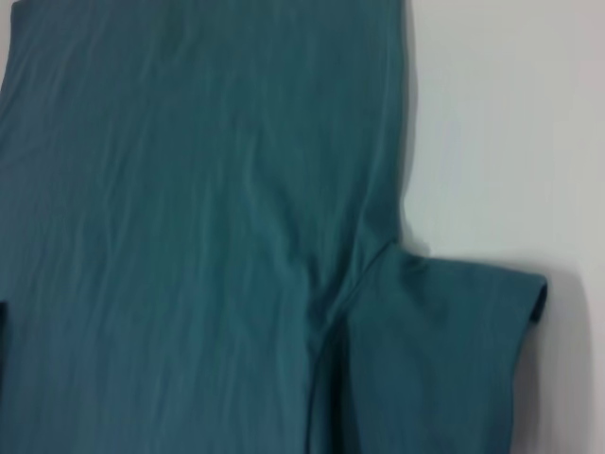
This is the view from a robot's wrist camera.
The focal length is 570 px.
point 175,316 depth from viewpoint (cm): 36.4
farther from viewpoint point 367,271 vs point 591,401: point 367,271
real distance point 490,43 to point 175,316 (cm): 24.1
distance between point 80,97 and point 489,427 (cm): 48.0
sensor-to-point 80,97 distance (cm): 55.1
point 133,34 camera depth (cm): 52.9
point 490,43 depth (from camera) (cm): 28.8
